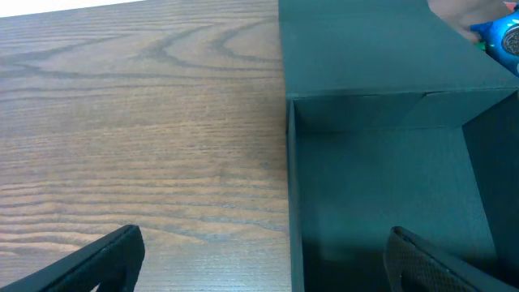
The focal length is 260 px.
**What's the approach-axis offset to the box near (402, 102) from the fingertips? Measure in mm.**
171 millimeters

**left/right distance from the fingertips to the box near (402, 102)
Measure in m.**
right by 0.134 meters

